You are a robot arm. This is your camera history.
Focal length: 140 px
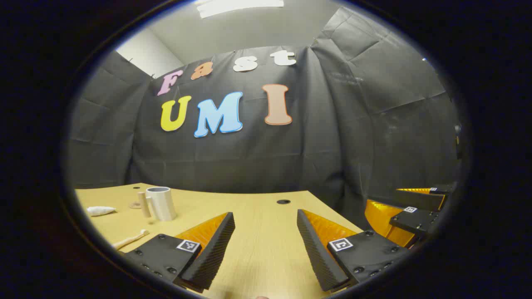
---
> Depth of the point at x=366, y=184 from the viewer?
60.1 centimeters.
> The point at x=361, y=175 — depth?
62.6 centimeters.
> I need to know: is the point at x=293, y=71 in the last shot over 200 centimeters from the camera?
No.
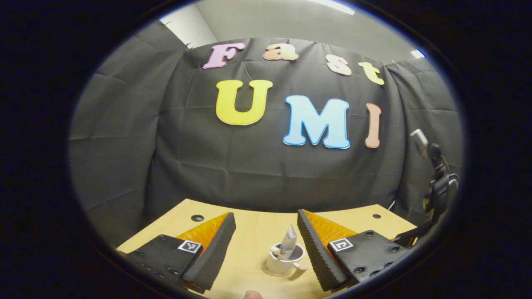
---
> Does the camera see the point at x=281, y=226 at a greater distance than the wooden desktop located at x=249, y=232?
Yes.
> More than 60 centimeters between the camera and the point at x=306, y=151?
Yes.
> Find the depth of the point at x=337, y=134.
72.8 centimeters.
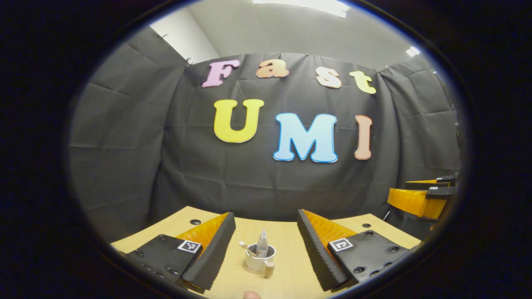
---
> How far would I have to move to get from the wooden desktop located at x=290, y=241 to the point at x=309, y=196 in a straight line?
38.3 centimeters.
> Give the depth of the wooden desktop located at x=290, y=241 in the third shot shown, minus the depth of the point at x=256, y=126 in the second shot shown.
-27.2 centimeters.
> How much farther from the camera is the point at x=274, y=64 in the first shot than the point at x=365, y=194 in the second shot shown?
17.6 centimeters.
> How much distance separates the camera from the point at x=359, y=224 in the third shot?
54.3 centimeters.
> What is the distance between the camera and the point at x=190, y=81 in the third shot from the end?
92.9 centimeters.
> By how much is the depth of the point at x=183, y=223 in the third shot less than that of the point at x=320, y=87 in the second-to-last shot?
22.7 centimeters.
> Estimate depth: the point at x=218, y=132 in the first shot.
87.4 centimeters.
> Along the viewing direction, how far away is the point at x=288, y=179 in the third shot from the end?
85.3 centimeters.
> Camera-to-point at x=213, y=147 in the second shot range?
75.4 centimeters.
